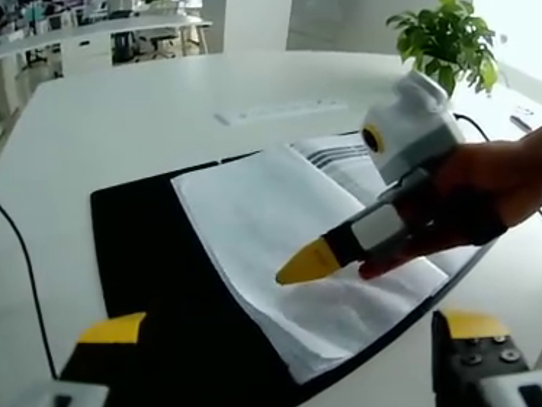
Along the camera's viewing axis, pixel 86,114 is 549 millimetres out.
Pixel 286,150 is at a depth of 450 millimetres.
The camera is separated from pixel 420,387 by 193 millimetres.
